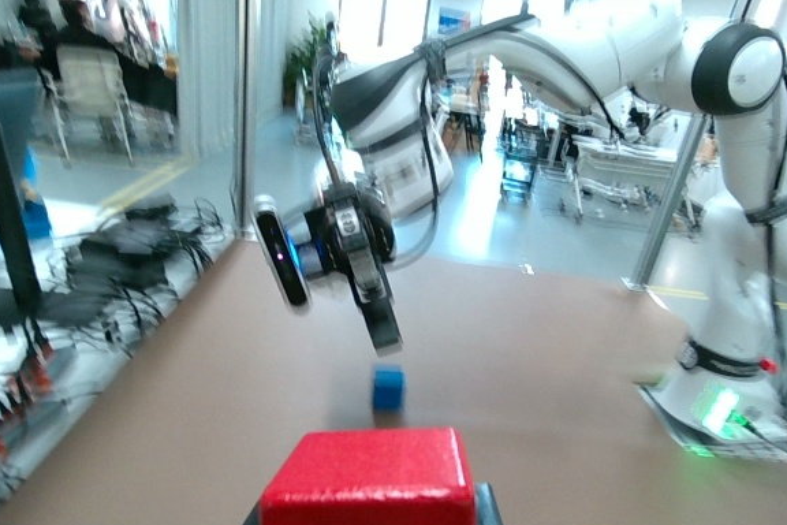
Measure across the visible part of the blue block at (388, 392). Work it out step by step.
Physical size ≈ 7.2 cm
Edge pixels: (388, 367), (388, 410)
Size in pixels = 410 - 367 = 43 px
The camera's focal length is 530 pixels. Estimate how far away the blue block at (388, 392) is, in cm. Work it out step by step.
Depth = focal length · physical size / size in pixels = 530 · 7.2 / 43 = 88.7 cm
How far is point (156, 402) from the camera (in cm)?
79.9
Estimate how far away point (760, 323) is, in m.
0.888
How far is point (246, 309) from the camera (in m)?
1.110
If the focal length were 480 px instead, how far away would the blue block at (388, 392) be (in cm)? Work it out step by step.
Depth = focal length · physical size / size in pixels = 480 · 7.2 / 43 = 80.4 cm
